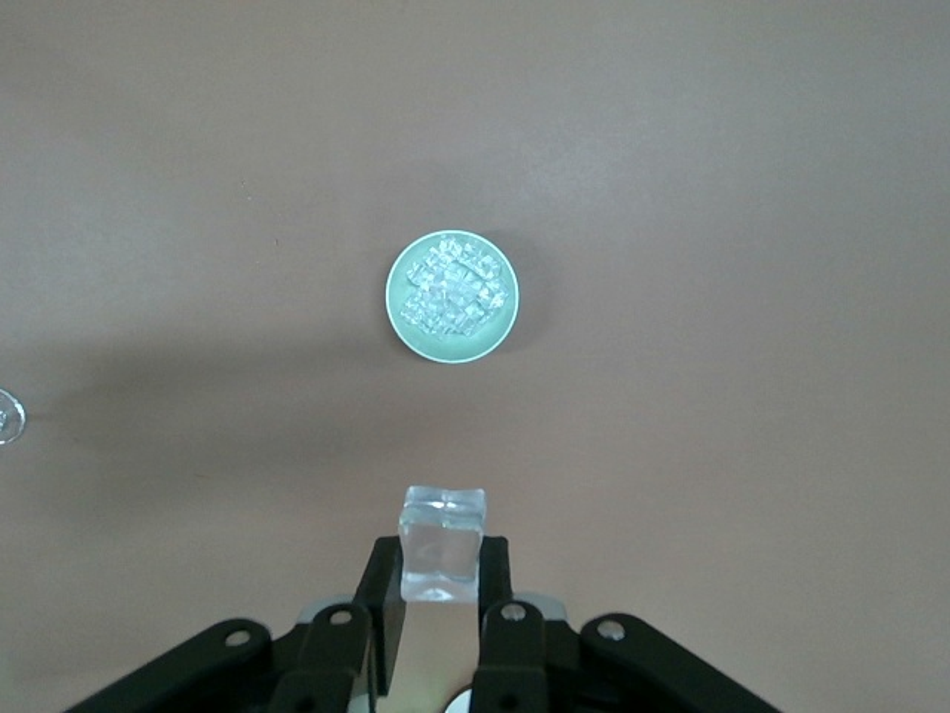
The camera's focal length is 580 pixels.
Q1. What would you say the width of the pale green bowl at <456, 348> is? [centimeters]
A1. About 13.5 cm, judging by the image.

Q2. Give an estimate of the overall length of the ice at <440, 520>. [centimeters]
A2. Roughly 3.0 cm at its longest.

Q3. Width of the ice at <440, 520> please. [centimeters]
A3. 2.1 cm or so.

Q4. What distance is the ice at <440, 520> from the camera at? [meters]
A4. It's roughly 0.157 m from the lens.

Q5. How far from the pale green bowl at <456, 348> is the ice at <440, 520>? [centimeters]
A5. They're about 45.6 cm apart.

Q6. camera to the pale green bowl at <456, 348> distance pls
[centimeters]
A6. Maybe 60.9 cm.

